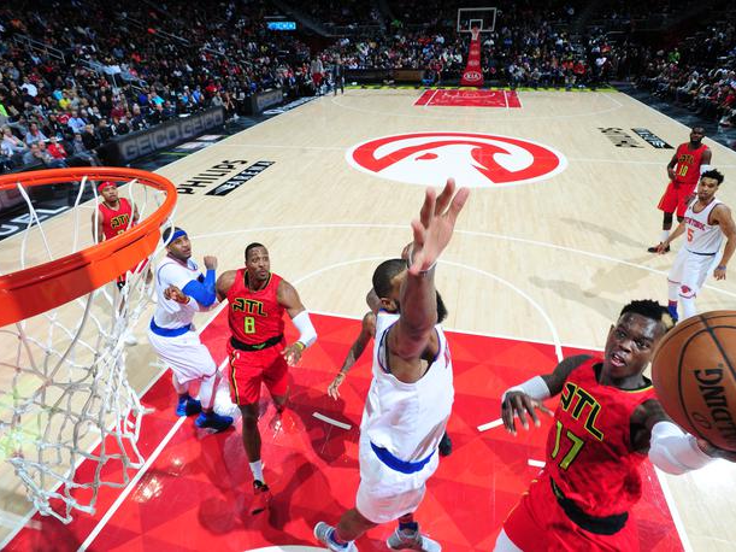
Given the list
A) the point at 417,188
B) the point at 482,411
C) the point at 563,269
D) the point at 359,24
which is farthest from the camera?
the point at 359,24

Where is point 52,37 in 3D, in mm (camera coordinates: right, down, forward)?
(-11162, -8409, 16130)

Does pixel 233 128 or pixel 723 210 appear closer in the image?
pixel 723 210

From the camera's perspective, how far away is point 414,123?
1484 cm

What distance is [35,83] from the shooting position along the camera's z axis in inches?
512

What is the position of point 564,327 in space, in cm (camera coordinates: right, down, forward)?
(214, 56, 520)

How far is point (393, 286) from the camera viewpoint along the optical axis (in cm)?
230

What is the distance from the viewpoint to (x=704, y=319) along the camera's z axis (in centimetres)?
174

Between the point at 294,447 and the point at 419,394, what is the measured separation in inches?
78.1

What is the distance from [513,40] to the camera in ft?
86.7

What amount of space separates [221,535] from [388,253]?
4.50 metres

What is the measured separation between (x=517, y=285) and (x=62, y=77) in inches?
614

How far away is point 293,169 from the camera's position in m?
10.7

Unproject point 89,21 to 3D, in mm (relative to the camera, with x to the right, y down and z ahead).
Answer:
(-11665, -10671, 19175)

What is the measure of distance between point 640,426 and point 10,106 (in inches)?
586

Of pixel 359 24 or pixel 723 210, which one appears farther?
pixel 359 24

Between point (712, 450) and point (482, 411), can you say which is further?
point (482, 411)

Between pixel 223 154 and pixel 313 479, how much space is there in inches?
398

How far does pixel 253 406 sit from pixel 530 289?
405 centimetres

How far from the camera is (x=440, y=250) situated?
1.47m

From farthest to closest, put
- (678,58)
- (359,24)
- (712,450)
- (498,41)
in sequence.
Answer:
(359,24)
(498,41)
(678,58)
(712,450)

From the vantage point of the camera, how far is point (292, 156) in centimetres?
1170

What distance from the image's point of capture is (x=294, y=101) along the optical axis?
19.8 metres
